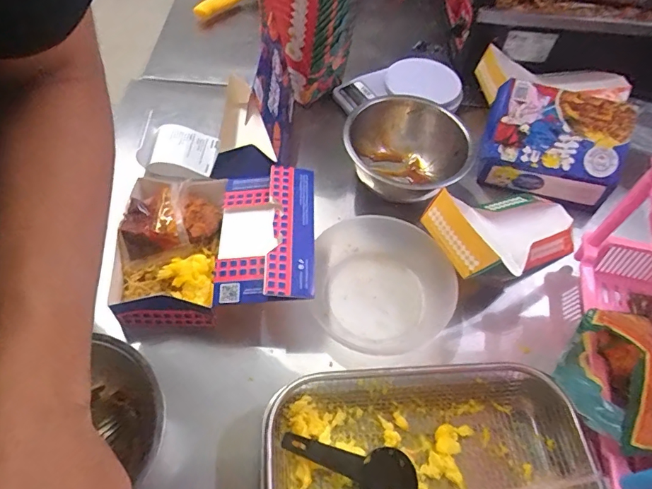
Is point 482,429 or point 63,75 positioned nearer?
point 63,75

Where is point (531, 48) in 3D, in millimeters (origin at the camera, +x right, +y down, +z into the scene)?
(332, -318, 732)

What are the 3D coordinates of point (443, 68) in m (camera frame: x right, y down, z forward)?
(0.197, -0.298, 0.762)

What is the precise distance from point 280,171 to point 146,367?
261mm

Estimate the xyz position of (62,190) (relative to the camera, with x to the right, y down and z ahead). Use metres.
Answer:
(-0.170, -0.035, 0.291)

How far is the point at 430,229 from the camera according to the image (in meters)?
0.538

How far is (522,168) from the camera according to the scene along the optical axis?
24.60 inches

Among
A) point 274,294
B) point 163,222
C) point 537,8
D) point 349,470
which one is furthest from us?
point 537,8

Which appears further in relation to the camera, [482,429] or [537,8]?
[537,8]

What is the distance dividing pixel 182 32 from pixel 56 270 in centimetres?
79.0

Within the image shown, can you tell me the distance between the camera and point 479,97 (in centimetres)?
74.4

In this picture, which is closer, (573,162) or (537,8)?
(573,162)

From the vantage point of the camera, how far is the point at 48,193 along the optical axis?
0.288 metres

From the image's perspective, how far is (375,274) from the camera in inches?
22.41

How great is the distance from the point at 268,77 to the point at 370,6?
1.963 feet

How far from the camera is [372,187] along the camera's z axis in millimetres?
620

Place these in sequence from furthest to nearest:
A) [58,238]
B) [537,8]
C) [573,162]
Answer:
[537,8]
[573,162]
[58,238]

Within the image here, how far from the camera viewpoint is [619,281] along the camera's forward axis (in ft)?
1.935

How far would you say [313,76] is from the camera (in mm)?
682

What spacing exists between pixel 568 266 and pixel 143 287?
0.545 metres

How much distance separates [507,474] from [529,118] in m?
0.442

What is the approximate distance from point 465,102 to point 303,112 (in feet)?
0.929

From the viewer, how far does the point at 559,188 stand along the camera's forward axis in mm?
634
